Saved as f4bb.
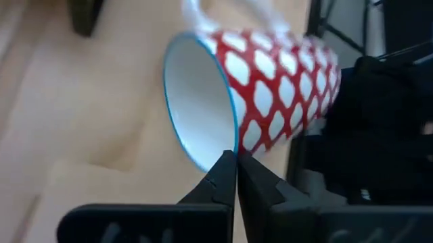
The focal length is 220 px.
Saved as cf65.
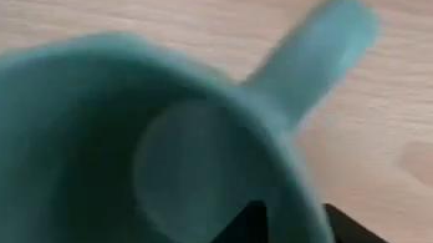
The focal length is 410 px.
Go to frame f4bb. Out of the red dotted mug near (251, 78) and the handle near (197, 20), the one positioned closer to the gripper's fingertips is the red dotted mug.
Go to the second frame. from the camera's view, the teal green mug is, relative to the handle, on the left.
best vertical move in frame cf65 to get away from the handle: down
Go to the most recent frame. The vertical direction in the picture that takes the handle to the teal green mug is down.
